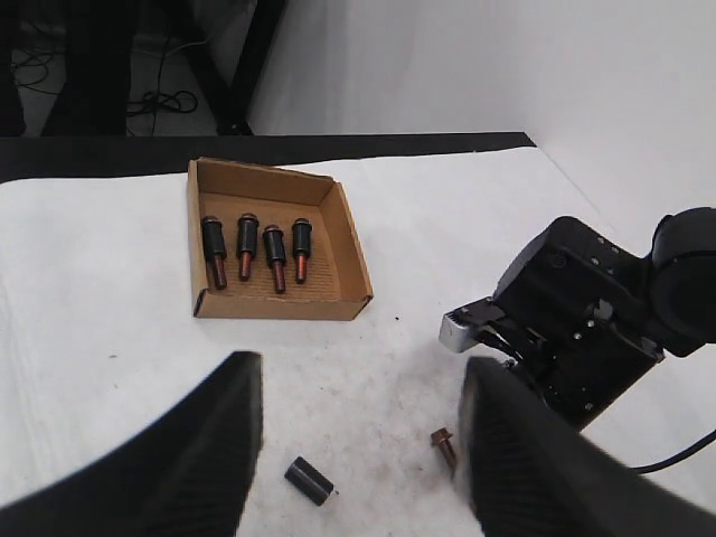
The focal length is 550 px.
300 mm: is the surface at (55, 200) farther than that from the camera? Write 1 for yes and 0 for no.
1
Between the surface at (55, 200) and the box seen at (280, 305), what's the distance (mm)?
214 mm
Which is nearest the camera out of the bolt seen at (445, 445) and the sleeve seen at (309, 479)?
the sleeve
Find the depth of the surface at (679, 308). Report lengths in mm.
323 mm
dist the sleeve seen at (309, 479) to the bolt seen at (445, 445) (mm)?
131 mm
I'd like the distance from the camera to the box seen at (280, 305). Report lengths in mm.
469 mm
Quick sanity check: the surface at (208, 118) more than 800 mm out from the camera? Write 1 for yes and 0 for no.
1
